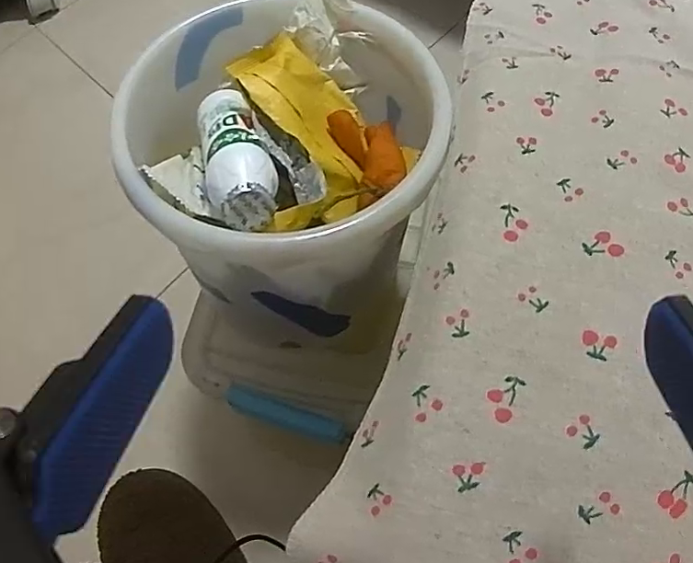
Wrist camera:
**How much distance separates the camera from point (47, 292)?
(a) 0.586 m
(b) 1.108 m**
a

**Estimate the camera's range to point (277, 198).
(a) 0.190 m
(b) 0.296 m
(c) 0.122 m
(d) 0.462 m**
b

**Point (47, 292) and point (81, 553): distance?
(a) 0.143 m
(b) 0.288 m**
b

